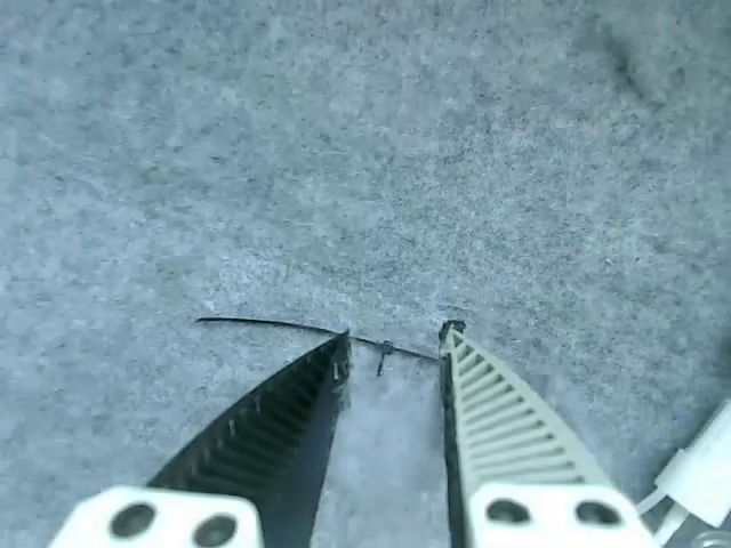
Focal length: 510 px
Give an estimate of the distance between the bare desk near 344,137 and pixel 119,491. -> around 0.146 m
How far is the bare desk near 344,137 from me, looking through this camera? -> around 0.193 m
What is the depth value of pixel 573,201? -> around 0.188 m
